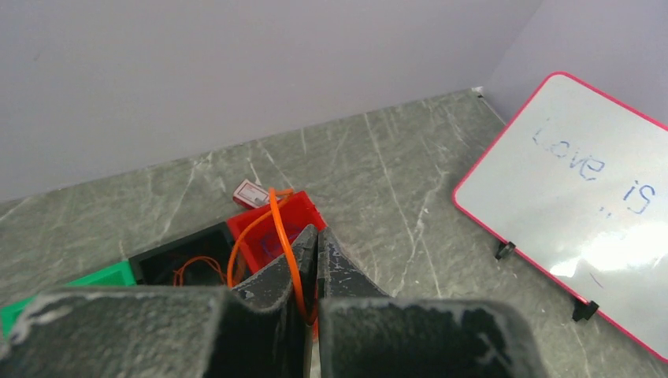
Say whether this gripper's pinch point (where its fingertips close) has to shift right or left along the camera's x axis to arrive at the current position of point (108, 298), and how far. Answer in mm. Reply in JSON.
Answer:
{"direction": "left", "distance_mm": 17}

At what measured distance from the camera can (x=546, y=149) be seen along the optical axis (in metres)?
0.58

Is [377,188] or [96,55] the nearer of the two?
[96,55]

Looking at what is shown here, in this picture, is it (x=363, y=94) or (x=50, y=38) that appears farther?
(x=363, y=94)

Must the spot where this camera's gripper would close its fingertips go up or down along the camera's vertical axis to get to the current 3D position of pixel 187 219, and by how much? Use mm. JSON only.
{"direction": "down", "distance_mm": 26}

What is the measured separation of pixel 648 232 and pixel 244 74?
2.212 ft

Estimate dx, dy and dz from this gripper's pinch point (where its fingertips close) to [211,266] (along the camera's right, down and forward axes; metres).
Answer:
(-0.167, 0.090, 0.334)

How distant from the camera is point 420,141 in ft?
2.37

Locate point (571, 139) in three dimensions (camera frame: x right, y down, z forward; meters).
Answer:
(0.406, -0.088, 0.573)

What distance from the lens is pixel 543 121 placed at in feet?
1.93

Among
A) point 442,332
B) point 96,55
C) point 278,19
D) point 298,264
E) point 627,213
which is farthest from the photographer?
point 627,213

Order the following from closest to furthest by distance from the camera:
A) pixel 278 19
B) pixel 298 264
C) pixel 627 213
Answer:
pixel 298 264, pixel 278 19, pixel 627 213

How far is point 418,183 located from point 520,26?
0.44 meters

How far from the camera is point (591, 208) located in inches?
21.89

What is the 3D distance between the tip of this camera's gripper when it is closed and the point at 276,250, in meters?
0.39

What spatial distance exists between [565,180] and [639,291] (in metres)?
0.20

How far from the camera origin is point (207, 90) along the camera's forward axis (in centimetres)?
50.0

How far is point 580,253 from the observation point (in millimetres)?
556

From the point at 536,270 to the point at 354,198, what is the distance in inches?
13.86

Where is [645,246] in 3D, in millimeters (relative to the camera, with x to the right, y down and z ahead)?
(492, 86, 529)

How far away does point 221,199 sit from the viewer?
1.816 ft

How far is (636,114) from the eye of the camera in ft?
1.79

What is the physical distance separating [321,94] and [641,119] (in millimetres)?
530

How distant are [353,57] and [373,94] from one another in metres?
0.13

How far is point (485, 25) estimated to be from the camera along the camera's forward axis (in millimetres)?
685

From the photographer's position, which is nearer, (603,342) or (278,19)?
(278,19)

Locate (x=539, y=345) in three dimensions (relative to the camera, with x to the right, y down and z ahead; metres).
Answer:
(0.324, 0.242, 0.528)
